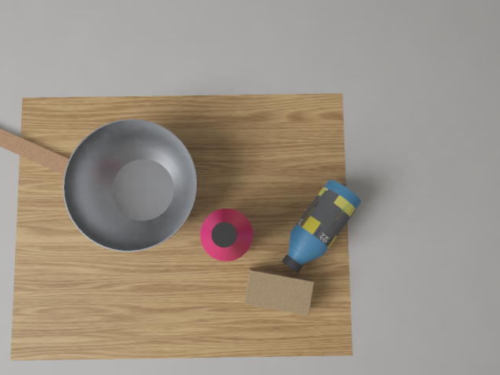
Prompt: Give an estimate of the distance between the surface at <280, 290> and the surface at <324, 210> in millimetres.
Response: 133

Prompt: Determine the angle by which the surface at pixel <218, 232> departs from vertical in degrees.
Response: 90

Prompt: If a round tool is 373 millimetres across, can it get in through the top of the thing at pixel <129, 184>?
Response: No

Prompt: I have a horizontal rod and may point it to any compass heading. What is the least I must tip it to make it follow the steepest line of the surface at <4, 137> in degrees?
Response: 0

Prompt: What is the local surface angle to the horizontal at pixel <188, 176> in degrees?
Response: 53

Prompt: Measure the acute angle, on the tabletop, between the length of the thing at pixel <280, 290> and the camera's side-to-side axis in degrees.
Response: 10

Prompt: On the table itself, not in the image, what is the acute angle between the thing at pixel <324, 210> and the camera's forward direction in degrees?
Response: 38

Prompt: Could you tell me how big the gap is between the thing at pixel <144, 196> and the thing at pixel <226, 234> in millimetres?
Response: 27

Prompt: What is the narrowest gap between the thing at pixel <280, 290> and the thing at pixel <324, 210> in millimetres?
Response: 7

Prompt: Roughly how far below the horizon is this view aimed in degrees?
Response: 84

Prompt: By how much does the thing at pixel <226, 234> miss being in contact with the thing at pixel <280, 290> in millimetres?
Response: 25

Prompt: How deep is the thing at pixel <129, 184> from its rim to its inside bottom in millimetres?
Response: 72

